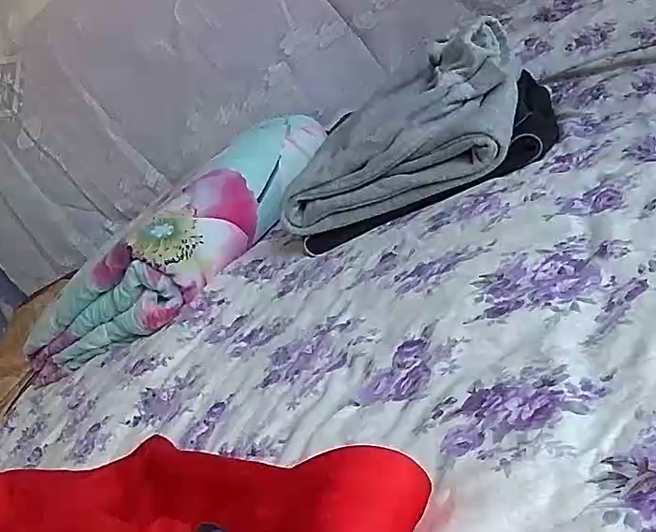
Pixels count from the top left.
Q1. Between the dark garment @ (532, 125) and the rolled floral blanket @ (167, 253), which is nearer the lens?
A1. dark garment

Q2. I want to know how far point (361, 206) is from the camera. I need it in millimeters. Roughly is fine. Number only.
A2. 523

Q3. how far away is the rolled floral blanket @ (167, 253) from the dark garment @ (532, 125)
I need it in millimeters. Roughly is fine. Number only.
A3. 393

Q4. How far is point (382, 332) located from point (614, 377)? I need it in millimeters. Roughly is fine. Number only.
A4. 154

